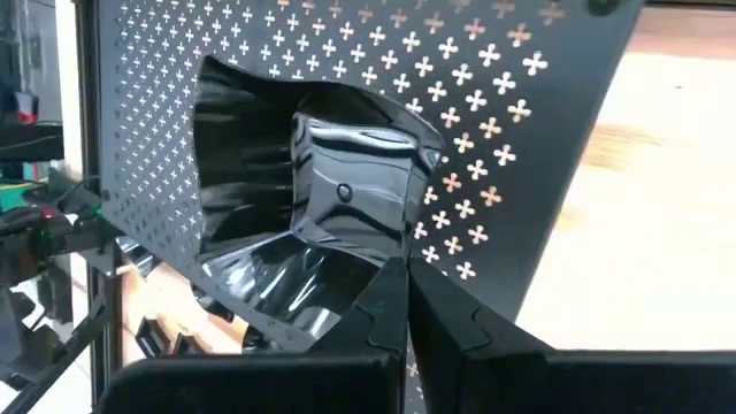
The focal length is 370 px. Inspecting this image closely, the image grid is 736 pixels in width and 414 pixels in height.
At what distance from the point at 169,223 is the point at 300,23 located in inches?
6.51

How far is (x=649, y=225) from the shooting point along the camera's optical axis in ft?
0.745

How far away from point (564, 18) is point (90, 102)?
63.0 cm

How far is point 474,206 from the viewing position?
14.3 cm

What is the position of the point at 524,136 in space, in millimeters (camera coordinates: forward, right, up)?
(130, 52, 25)

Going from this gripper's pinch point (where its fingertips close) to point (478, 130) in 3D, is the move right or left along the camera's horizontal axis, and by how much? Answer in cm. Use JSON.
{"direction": "right", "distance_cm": 2.8}

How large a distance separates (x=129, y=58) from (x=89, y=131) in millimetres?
390

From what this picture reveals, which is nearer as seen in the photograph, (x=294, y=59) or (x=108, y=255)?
(x=294, y=59)

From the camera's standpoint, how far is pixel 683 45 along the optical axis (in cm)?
20.5

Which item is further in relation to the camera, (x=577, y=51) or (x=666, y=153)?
(x=666, y=153)

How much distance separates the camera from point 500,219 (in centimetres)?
13.9

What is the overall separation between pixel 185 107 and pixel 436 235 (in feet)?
0.574

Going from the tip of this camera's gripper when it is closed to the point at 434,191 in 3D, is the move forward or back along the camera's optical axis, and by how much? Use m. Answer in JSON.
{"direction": "forward", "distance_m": 0.041}

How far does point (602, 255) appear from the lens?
0.242 metres

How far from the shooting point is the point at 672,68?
8.23 inches

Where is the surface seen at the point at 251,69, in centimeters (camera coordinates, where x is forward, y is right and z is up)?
(19.3, -6.5, 7.2)

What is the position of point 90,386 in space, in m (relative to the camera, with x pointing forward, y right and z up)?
(0.696, -0.540, -0.340)

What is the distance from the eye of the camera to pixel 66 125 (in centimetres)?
60.1

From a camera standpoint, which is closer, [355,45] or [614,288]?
[355,45]

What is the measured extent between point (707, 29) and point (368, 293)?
0.245m

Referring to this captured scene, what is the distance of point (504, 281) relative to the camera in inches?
5.60

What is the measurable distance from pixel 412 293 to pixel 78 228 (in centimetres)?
63.4

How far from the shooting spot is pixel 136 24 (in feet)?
0.783

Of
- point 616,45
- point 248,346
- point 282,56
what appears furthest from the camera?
point 248,346

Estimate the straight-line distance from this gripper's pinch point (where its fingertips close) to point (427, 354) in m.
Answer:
0.032

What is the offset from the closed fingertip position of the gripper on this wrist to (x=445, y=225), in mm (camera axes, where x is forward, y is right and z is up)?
(41, 18, 11)

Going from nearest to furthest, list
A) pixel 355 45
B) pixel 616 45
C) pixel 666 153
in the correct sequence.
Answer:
1. pixel 616 45
2. pixel 355 45
3. pixel 666 153
